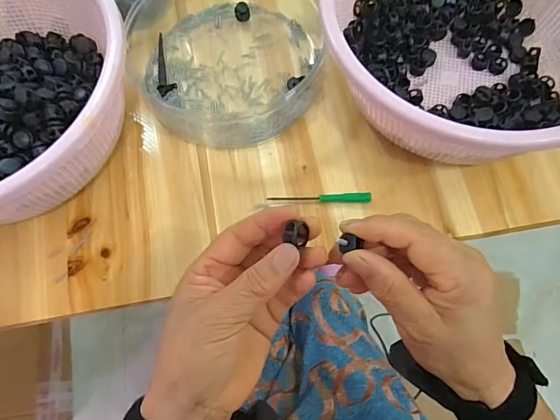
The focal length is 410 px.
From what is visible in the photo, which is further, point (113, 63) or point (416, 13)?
point (416, 13)

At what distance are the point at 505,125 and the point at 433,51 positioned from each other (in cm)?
12.1

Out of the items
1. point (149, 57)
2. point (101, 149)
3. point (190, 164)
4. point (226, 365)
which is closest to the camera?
point (226, 365)

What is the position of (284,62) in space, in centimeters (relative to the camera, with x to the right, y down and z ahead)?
(0.6, -16.0, 46.6)

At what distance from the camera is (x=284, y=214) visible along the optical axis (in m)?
0.253

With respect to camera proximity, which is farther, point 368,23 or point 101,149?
point 368,23

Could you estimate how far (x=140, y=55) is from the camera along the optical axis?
47.7 centimetres

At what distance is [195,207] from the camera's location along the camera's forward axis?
1.321ft

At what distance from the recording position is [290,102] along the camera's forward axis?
429 millimetres

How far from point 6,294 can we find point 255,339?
0.856ft

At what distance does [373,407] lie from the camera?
0.506 m

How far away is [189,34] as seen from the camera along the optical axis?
19.16 inches

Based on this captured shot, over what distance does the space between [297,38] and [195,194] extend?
0.713ft

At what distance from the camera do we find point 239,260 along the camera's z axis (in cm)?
26.5

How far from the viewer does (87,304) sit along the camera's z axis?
37.2 centimetres

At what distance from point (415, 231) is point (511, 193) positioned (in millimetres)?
226

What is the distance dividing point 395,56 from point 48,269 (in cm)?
40.8

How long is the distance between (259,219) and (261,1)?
0.353 metres

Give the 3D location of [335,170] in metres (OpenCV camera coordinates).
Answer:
(0.056, -0.038, 0.411)

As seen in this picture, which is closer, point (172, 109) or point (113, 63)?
point (113, 63)

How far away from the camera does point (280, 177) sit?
1.340 feet

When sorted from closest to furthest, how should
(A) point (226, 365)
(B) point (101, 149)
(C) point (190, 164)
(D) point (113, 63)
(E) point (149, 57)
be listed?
(A) point (226, 365) < (D) point (113, 63) < (B) point (101, 149) < (C) point (190, 164) < (E) point (149, 57)

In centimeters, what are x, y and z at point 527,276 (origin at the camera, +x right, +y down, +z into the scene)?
(72.6, 19.7, 115.8)
